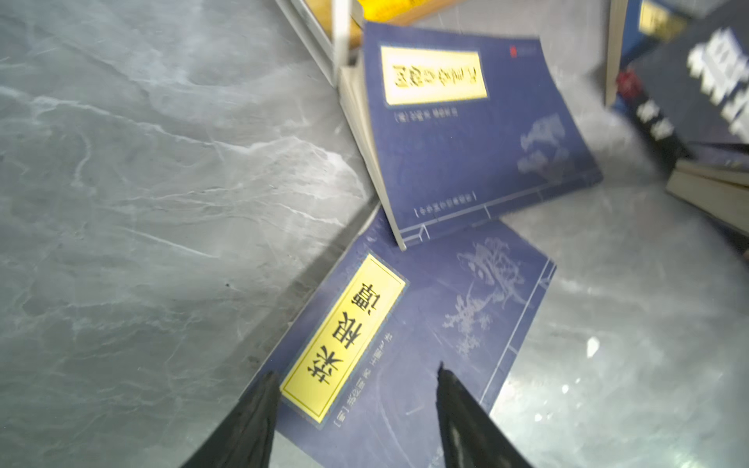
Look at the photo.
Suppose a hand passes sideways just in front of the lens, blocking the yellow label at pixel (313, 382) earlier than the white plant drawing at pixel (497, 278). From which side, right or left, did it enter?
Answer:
left
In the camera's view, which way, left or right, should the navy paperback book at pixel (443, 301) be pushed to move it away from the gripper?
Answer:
right
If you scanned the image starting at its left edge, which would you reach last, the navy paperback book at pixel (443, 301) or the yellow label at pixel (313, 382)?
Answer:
the navy paperback book
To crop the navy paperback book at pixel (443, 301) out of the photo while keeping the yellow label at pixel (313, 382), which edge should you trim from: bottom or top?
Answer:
top
